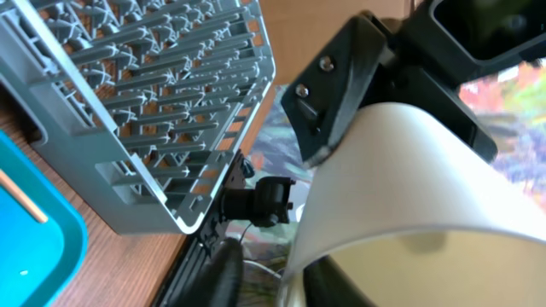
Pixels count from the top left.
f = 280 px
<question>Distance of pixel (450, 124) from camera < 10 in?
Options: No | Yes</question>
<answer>Yes</answer>
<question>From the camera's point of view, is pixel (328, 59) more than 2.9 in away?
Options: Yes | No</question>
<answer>Yes</answer>
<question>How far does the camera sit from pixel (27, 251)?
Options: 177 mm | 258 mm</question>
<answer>258 mm</answer>
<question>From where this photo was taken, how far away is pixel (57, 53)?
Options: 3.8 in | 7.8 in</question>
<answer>7.8 in</answer>
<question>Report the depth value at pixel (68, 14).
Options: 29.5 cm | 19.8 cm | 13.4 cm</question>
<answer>29.5 cm</answer>
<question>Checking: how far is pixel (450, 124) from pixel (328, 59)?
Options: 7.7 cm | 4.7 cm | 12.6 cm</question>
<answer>7.7 cm</answer>
